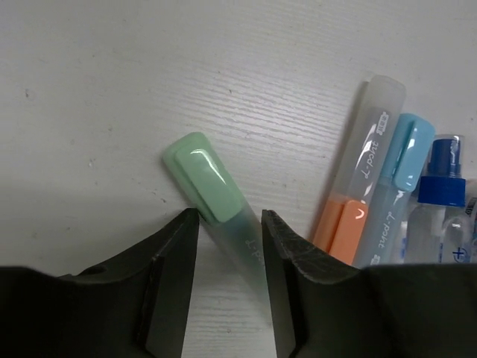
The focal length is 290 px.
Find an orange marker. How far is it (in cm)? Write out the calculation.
Pixel: (358, 179)
Opposite edges: (341, 162), (379, 174)
Apparent size = √((379 - 341)² + (174 - 162)²) = 40 px
Physical size ≈ 2.2 cm
Distance = focal length · physical size / apparent size = 290 · 2.2 / 40 = 15.9 cm
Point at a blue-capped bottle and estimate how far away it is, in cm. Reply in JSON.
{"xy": [440, 216], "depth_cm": 16.0}
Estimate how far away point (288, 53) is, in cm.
16.1
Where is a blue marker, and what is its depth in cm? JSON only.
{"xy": [408, 154], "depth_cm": 16.0}
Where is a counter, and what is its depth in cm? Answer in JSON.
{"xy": [111, 90], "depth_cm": 14.2}
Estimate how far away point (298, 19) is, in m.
0.161
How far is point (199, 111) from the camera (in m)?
0.152
